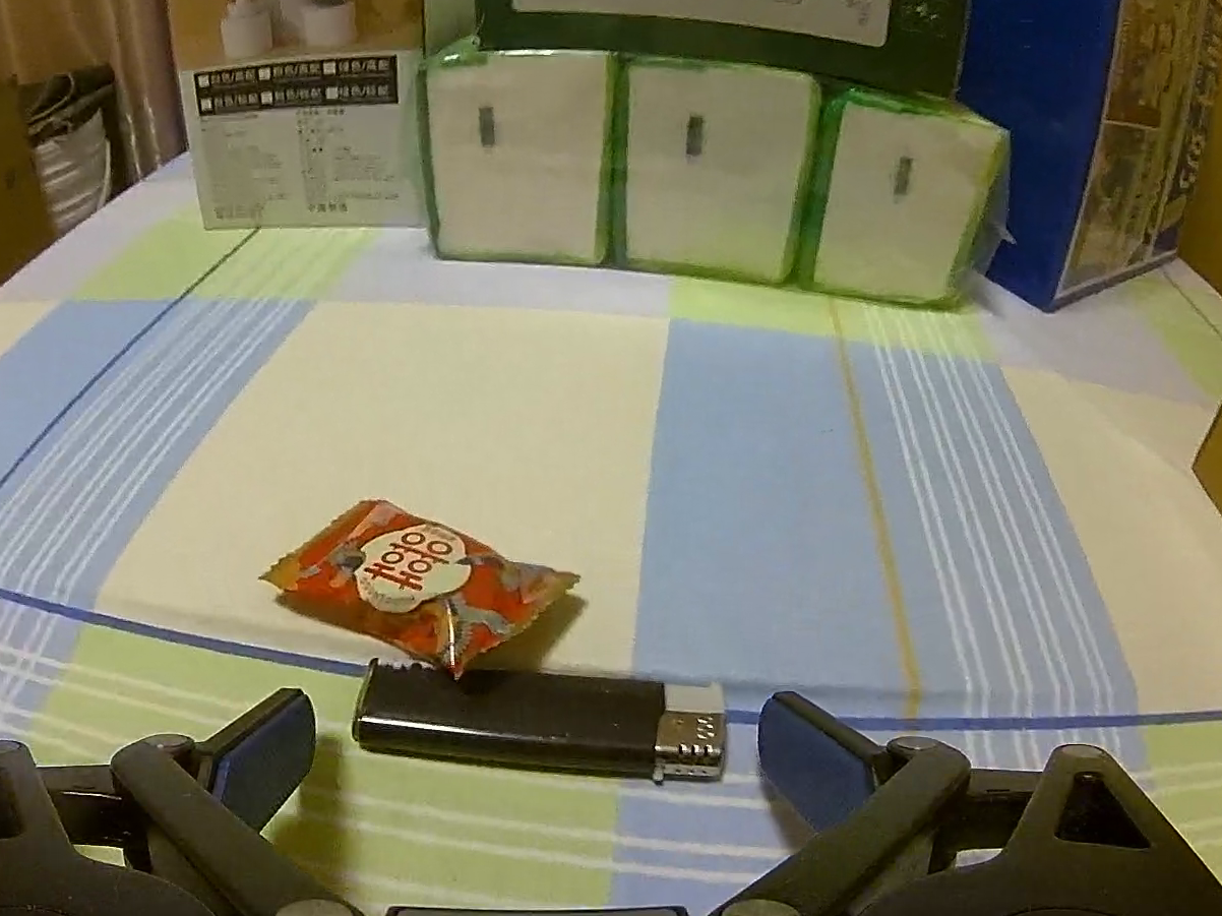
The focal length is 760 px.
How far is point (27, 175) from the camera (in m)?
0.924
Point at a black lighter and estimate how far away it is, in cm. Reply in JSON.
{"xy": [539, 722], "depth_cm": 15.9}
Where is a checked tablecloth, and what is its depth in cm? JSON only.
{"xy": [742, 425], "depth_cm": 24.3}
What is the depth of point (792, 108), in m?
0.262
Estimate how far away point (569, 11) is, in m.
0.253
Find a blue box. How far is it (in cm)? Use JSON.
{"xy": [1088, 89], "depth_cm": 24.3}
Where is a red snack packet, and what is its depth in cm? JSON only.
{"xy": [424, 590], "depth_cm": 16.9}
